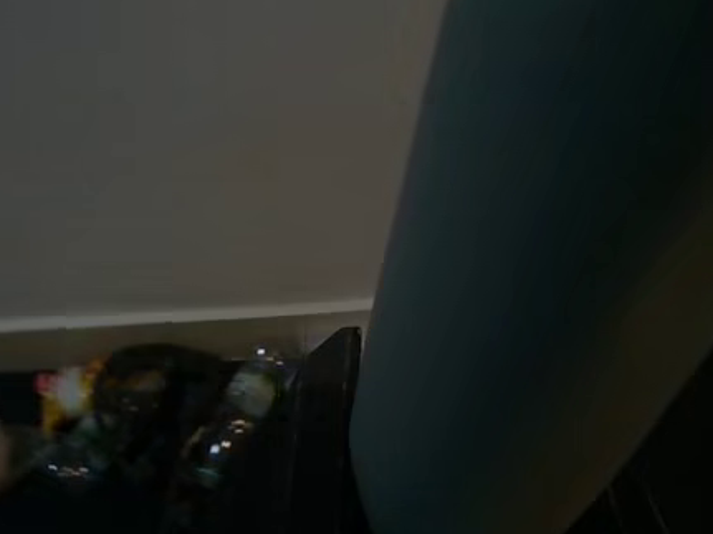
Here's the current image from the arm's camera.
the spot at [330, 400] distance from viewpoint (inches): 3.0
the spot at [176, 529] depth estimate (inches): 24.5
the spot at [356, 463] camera distance (inches): 2.6
the spot at [177, 486] distance from lens (inches): 25.4
farther one between the spot at [323, 528] and the spot at [191, 346]: spot at [191, 346]
the spot at [176, 529] ↔ the spot at [323, 528] distance (inches): 24.6
range the spot at [177, 486] to the spot at [330, 400] (inches): 24.6
